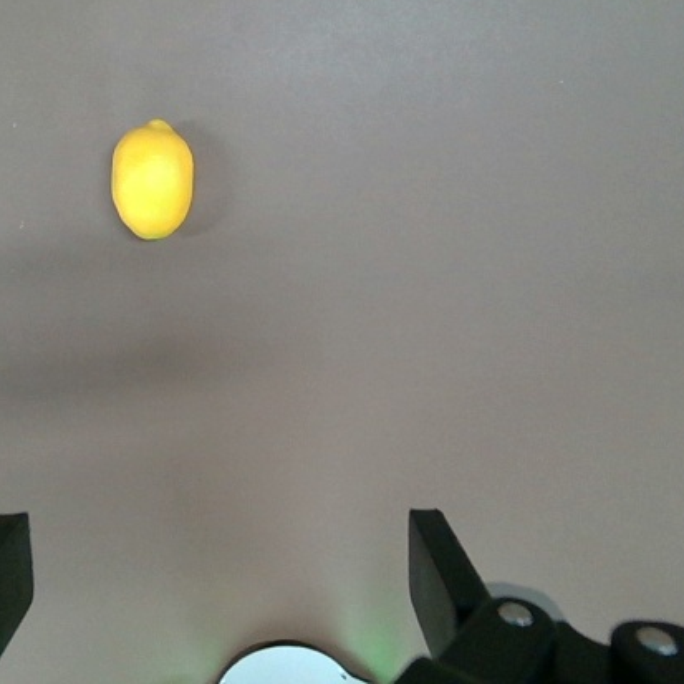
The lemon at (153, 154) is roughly 0.060 metres across.
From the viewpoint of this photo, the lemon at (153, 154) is 0.470 metres away.
